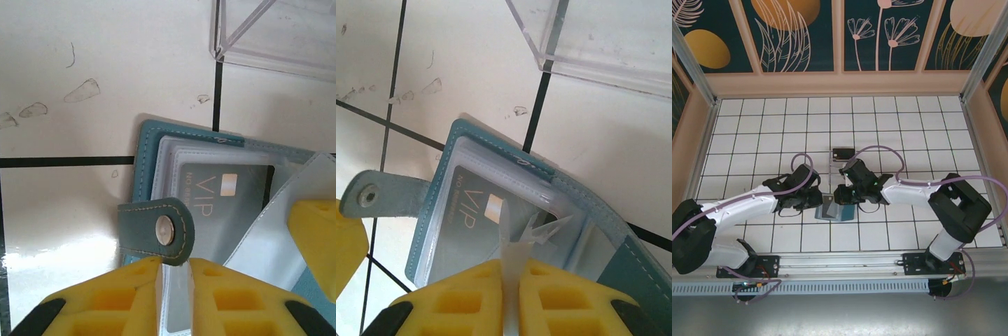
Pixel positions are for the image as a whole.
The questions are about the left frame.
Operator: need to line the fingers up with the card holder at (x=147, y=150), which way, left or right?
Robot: left
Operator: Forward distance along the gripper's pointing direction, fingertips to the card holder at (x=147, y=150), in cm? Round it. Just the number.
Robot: 5
